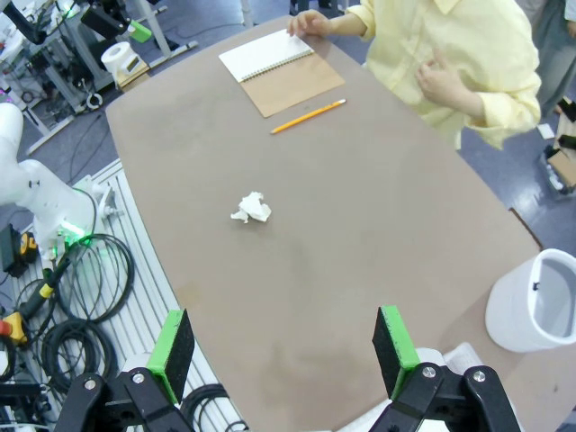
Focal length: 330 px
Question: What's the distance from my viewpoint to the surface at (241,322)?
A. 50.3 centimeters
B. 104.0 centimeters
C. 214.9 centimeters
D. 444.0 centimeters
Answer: A. 50.3 centimeters

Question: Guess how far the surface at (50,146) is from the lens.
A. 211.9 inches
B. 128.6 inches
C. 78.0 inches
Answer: C. 78.0 inches

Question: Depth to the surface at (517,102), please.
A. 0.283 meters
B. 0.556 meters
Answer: B. 0.556 meters

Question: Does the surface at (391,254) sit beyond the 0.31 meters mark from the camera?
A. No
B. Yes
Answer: B. Yes

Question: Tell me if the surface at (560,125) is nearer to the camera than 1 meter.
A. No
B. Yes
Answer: A. No

